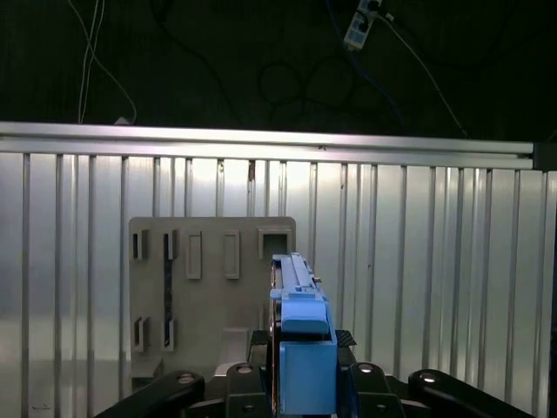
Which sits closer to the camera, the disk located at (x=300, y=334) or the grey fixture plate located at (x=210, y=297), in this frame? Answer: The disk.
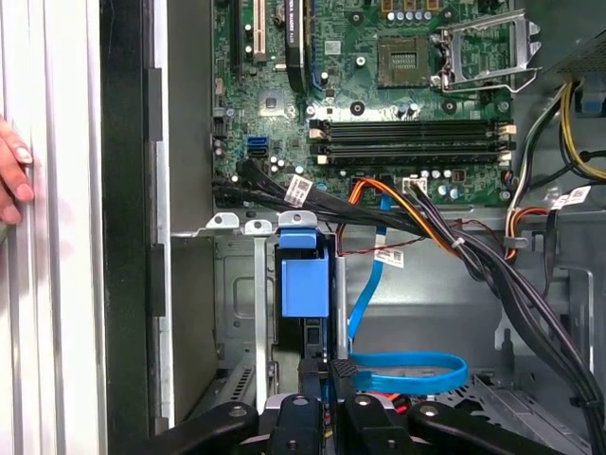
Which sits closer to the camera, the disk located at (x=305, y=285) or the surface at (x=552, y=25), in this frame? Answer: The disk located at (x=305, y=285).
